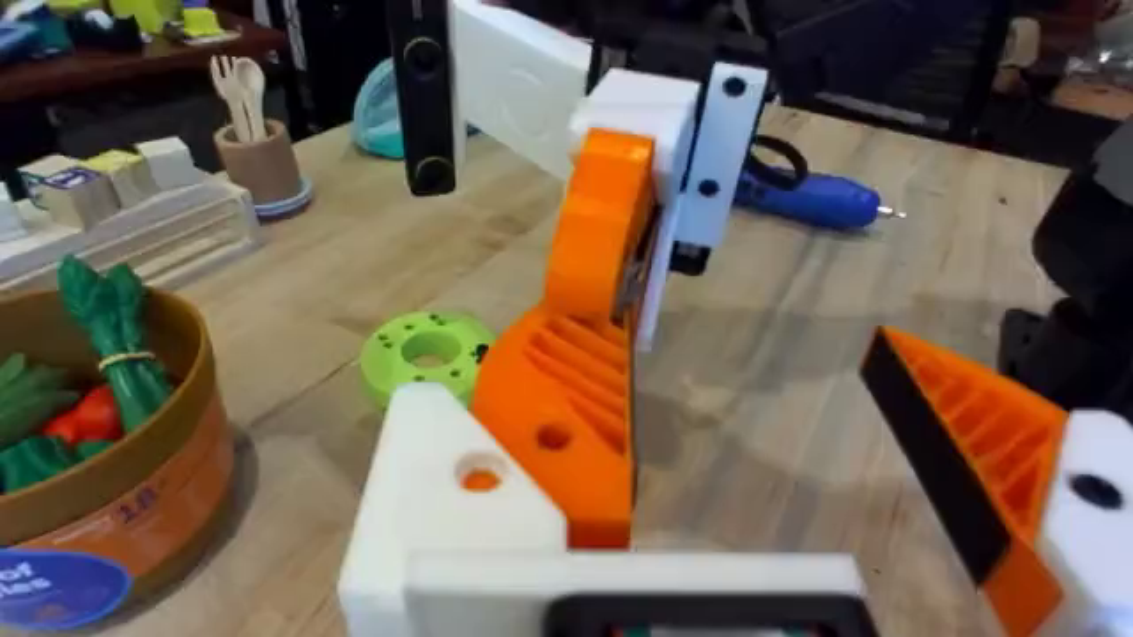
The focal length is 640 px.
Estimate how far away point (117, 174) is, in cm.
45.9
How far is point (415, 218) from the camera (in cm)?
58.9
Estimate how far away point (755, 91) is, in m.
0.214
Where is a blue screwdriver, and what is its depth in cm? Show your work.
Pixel: (832, 202)
Endpoints: (815, 226), (825, 175)
Span in pixels = √((825 - 815)² + (226 - 175)²) = 52 px
Actual span ≈ 4.7 cm
Distance from the camera = focal length × actual span / span in pixels = 640 × 4.7 / 52 = 57.8 cm
